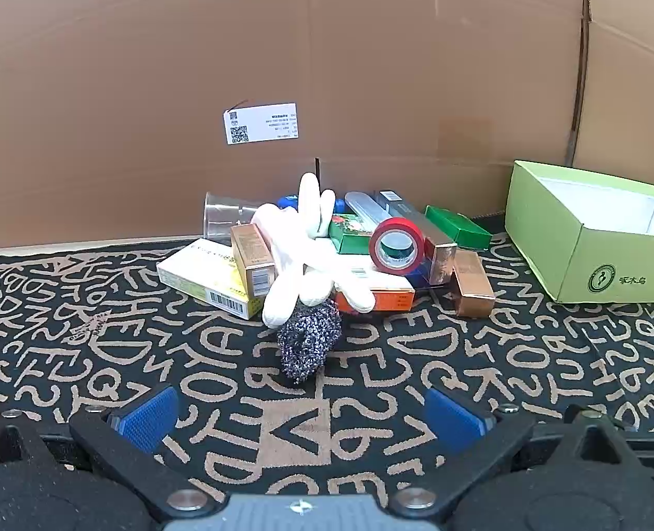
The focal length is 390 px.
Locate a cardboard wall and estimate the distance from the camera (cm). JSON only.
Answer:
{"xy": [306, 45], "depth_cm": 36.5}

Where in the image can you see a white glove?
(306, 253)

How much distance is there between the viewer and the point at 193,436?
221 mm

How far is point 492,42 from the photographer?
362 millimetres

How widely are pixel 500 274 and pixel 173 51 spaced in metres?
0.431

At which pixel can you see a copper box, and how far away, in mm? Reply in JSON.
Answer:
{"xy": [472, 282], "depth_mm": 335}

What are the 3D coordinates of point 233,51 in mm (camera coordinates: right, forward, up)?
(-96, 363, 232)

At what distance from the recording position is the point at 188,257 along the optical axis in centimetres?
37.7

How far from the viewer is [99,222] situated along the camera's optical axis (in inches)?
17.90

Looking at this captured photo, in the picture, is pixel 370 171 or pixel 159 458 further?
pixel 370 171

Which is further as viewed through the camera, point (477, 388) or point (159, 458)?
point (477, 388)

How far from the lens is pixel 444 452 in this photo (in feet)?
0.701

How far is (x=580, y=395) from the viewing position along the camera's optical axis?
0.244m

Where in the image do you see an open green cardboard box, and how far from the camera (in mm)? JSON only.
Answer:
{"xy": [607, 238], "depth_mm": 290}

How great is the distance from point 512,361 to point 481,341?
0.111 feet

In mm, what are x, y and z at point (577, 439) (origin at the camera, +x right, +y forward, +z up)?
(62, 73, -41)

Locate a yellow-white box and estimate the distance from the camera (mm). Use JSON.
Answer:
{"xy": [212, 279], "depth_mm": 346}

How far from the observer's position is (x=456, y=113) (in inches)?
16.12

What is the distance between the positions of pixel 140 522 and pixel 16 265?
1.767 feet

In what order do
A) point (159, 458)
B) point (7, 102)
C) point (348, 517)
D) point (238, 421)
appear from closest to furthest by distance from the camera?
1. point (348, 517)
2. point (159, 458)
3. point (238, 421)
4. point (7, 102)

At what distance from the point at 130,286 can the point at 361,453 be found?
0.288 metres

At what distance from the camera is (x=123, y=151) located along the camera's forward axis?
1.348 feet

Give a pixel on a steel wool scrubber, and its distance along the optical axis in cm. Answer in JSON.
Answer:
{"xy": [309, 339], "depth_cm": 25.6}
